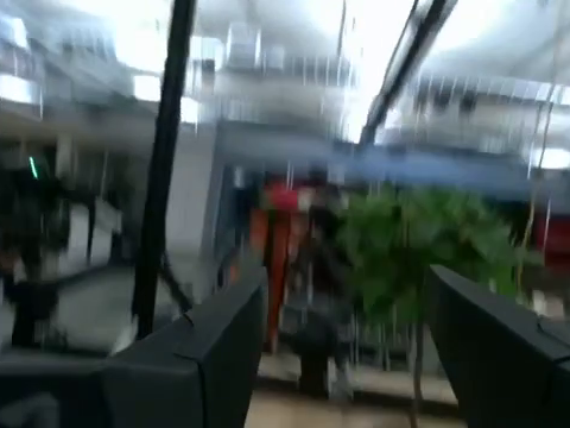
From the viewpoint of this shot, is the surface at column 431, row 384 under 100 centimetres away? Yes.
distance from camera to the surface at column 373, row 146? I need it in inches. The depth is 134.9 inches.
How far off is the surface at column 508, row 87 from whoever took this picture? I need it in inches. 114.8 inches.
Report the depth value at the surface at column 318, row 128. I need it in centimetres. The surface at column 318, row 128 sits about 367.3 centimetres away.
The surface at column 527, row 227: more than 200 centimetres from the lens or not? Yes.
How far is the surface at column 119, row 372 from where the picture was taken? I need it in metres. Around 0.040 metres.
